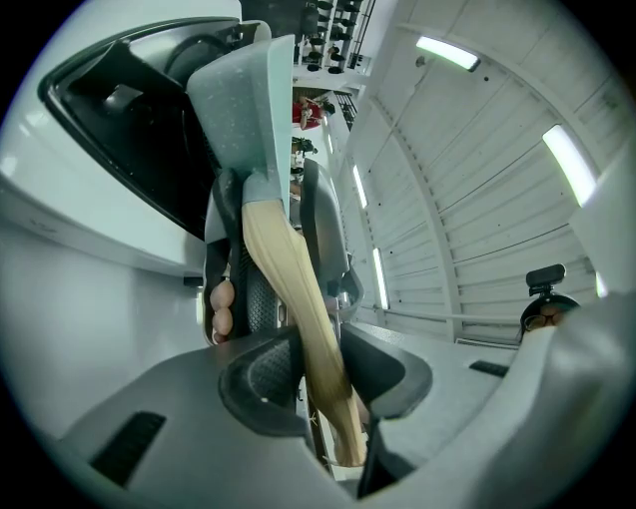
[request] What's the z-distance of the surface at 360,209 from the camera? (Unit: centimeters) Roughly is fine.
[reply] 396 centimeters.
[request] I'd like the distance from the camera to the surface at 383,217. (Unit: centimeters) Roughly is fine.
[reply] 310 centimeters.
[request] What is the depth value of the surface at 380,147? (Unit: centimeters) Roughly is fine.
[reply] 269 centimeters.
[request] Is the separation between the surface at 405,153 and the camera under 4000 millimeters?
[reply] Yes.
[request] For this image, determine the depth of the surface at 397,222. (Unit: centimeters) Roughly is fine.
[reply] 265 centimeters.
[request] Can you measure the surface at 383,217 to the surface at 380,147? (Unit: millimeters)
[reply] 1559 millimeters.
